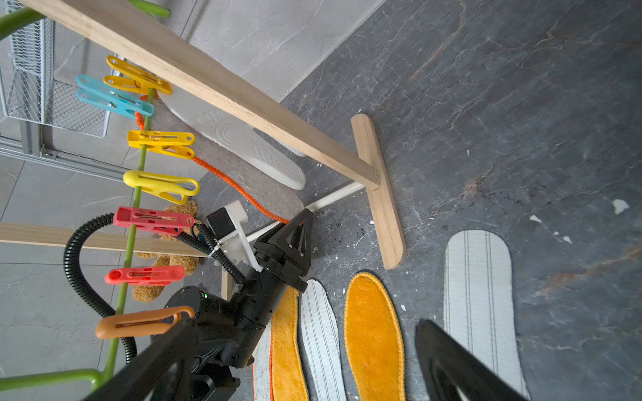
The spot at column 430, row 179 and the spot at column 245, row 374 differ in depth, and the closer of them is the spot at column 430, row 179.
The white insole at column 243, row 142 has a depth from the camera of twelve inches.
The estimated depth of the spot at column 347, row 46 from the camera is seventeen inches.
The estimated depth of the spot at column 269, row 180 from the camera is twelve inches.
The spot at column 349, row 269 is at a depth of thirteen inches.
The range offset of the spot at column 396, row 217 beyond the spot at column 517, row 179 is three inches.
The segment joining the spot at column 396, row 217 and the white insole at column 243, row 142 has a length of nine inches.
